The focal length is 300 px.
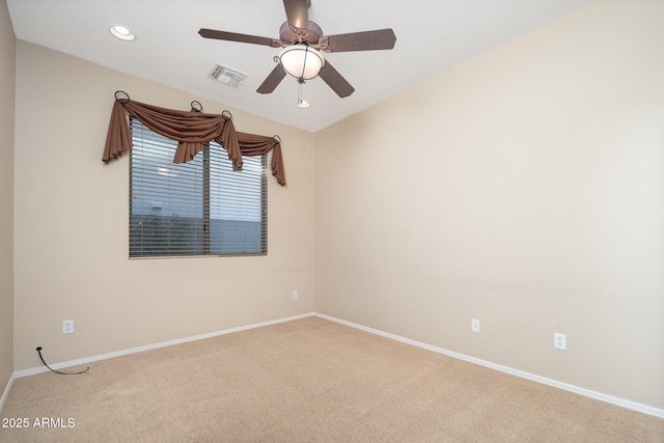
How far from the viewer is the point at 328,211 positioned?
172 inches

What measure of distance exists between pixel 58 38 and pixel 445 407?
163 inches

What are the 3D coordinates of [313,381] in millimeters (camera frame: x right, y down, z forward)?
(-144, 1264, 2406)

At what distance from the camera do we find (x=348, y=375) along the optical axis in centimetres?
252

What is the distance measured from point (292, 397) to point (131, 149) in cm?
280

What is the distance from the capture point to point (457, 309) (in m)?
2.88

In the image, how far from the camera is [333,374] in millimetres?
2537

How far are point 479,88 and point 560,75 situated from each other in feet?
2.01

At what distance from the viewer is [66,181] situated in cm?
274

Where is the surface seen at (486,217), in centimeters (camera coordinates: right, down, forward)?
(137, -4, 270)

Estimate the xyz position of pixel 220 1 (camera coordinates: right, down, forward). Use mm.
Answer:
(-781, -1539, 2129)

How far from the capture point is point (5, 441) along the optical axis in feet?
5.48

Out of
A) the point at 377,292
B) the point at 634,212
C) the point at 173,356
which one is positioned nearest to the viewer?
the point at 634,212

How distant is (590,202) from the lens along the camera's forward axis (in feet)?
7.06

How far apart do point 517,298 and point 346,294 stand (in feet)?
6.86

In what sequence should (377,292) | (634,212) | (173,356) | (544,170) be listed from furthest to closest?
(377,292)
(173,356)
(544,170)
(634,212)

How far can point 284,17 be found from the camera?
89.6 inches

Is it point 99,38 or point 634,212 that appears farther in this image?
point 99,38

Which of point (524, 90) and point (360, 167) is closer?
point (524, 90)

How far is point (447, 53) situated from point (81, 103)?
3381 mm

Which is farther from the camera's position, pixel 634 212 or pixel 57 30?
pixel 57 30

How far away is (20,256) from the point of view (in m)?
2.51

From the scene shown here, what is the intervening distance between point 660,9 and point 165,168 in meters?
4.19
